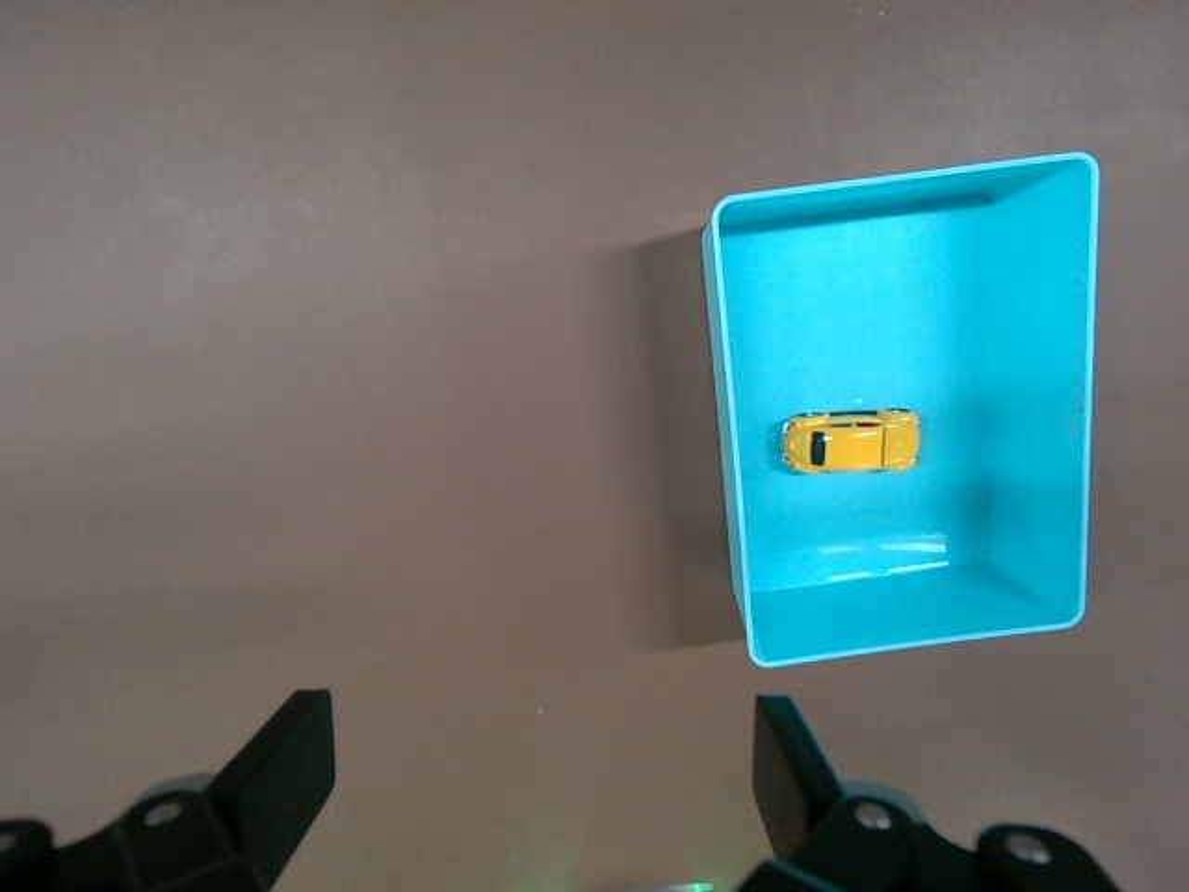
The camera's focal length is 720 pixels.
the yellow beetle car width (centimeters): 4.6
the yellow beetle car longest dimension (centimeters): 10.1
